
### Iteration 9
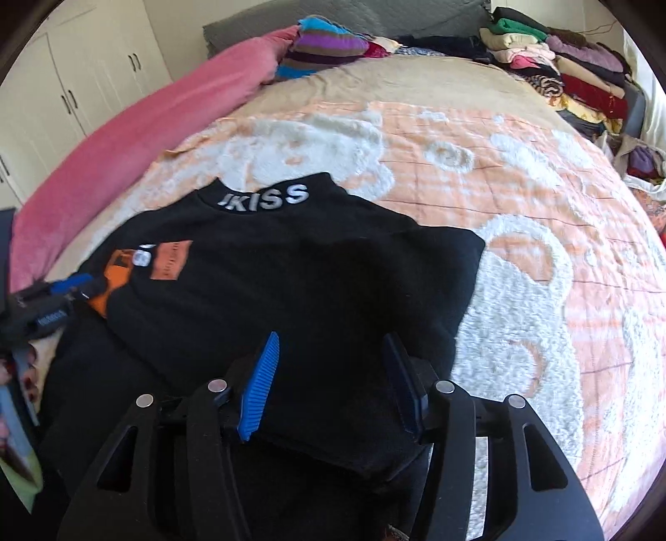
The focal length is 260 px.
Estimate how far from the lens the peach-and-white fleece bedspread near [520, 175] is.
21.9 cm

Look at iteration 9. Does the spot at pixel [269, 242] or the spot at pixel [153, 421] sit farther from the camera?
the spot at pixel [269, 242]

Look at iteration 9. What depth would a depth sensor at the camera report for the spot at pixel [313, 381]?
12.8 cm


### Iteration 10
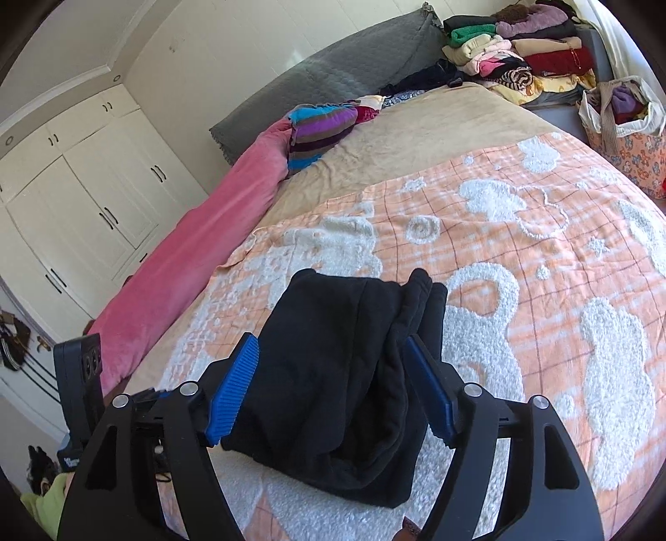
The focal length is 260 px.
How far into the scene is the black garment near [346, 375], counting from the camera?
20.0 cm

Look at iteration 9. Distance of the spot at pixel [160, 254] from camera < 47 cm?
yes


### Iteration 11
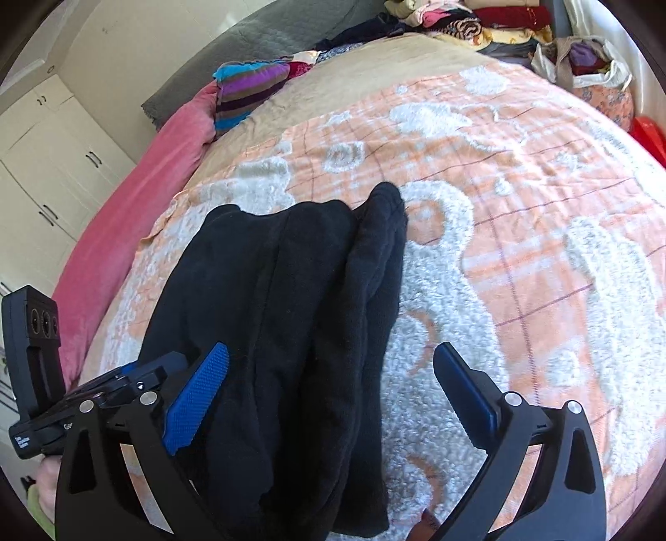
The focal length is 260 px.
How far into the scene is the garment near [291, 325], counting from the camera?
11.3 cm

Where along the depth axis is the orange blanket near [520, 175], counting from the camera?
16.2 cm

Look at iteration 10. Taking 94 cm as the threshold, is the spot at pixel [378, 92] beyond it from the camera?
yes

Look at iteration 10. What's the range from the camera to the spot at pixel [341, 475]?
13.5 cm

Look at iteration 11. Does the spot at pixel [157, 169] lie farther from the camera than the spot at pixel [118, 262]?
yes

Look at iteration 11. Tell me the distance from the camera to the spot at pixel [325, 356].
10.3 cm

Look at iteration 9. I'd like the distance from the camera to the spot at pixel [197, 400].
6.5 cm

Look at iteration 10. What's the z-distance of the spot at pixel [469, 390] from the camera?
7.0 cm

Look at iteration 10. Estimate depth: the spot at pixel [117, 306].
62.2 cm

